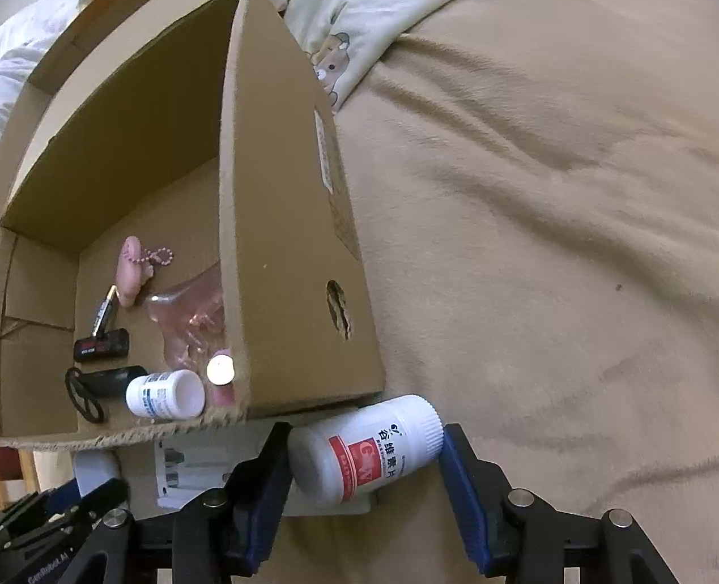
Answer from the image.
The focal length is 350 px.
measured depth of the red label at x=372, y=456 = 93 millimeters
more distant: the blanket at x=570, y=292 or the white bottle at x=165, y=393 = the white bottle
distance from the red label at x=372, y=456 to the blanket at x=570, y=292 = 99 millimeters
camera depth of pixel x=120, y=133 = 167 millimeters
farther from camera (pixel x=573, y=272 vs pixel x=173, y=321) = pixel x=173, y=321
